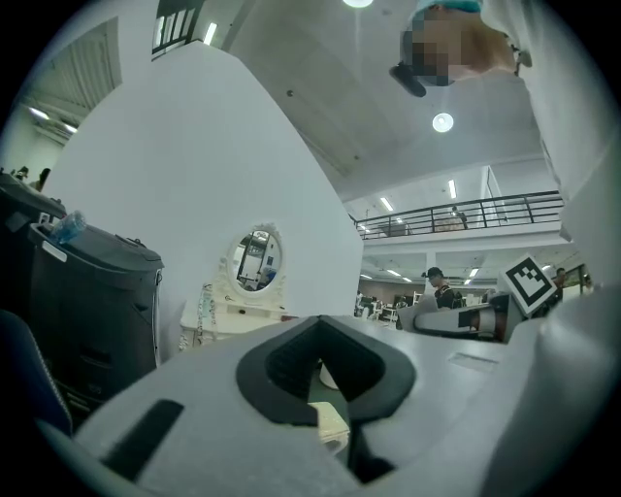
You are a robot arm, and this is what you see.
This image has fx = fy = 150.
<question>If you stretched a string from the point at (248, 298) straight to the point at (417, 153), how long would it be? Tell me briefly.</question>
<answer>It's about 17.2 ft.</answer>
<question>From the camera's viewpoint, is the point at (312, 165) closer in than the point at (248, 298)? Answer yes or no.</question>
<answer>No</answer>
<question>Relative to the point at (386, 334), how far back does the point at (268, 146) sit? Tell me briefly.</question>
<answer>4.2 ft behind.</answer>
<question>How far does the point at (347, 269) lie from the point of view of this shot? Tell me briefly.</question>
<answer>6.9 ft, roughly.</answer>
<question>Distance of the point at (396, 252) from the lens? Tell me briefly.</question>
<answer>11.6 ft or so.</answer>
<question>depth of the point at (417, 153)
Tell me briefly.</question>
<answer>Looks like 10.8 ft.</answer>
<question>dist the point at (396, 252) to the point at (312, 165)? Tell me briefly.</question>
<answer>Around 10.1 ft.</answer>
